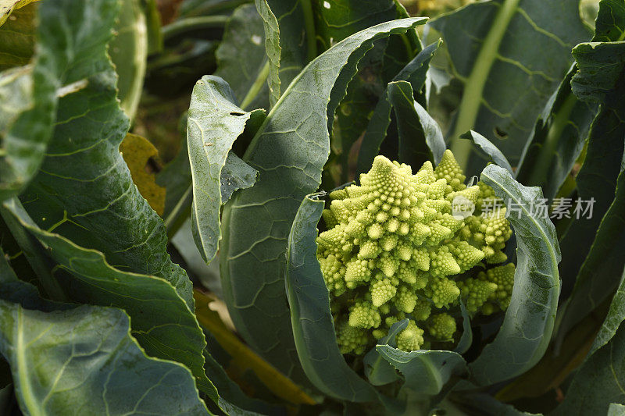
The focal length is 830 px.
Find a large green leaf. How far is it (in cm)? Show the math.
Location: (282, 193)
Opposite edges: (241, 334), (348, 37)
Size in the image = √((348 − 241)² + (334 − 37)²) = 316 px
Real size ≈ 21.3 cm
Depth = focal length × real size ÷ size in the image = 830 × 21.3 ÷ 316 = 55.9 cm
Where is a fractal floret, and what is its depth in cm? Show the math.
Location: (412, 254)
Opposite edges: (331, 305), (500, 200)
Size in the image = √((500 − 331)² + (305 − 200)²) = 199 px
Real size ≈ 12.9 cm
Depth = focal length × real size ÷ size in the image = 830 × 12.9 ÷ 199 = 53.8 cm
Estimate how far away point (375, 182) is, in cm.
51.7
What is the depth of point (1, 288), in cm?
49.9
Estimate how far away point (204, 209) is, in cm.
50.8
